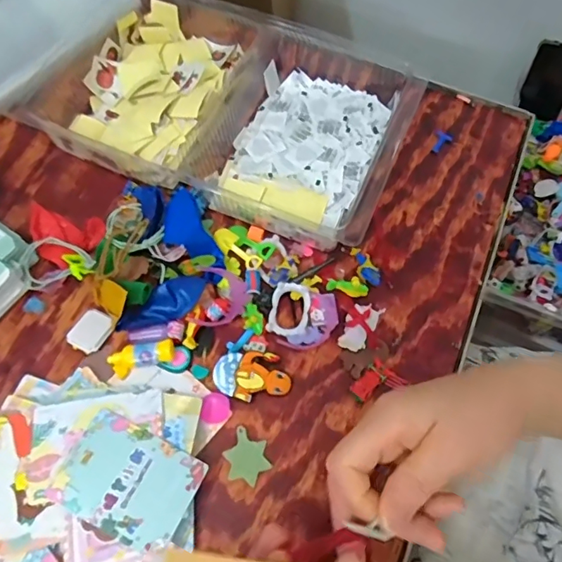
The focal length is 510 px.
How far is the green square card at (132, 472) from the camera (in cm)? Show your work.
Opposite edges: (69, 451), (183, 516)
Actual span ≈ 8.7 cm
Span in the image = sqrt((183 - 69)^2 + (516 - 451)^2) = 131 px
Distance = focal length * actual span / span in the image = 510 * 8.7 / 131 = 33.9 cm
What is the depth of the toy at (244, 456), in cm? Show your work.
Opposite edges: (257, 440), (234, 480)
Actual span ≈ 3.2 cm
Span in the image = sqrt((257 - 234)^2 + (480 - 440)^2) = 46 px
Distance = focal length * actual span / span in the image = 510 * 3.2 / 46 = 35.5 cm
